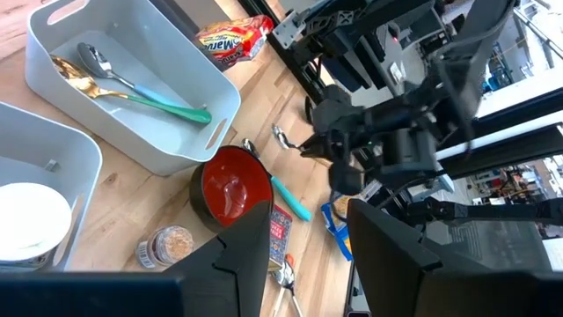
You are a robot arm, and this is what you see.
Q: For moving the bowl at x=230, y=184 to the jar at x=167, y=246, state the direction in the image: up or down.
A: down
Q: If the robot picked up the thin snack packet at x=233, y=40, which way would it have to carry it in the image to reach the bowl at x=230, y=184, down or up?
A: down
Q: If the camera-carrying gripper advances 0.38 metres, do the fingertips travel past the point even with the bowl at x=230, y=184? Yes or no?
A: yes
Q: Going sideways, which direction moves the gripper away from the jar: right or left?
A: right
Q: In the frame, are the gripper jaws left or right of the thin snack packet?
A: right
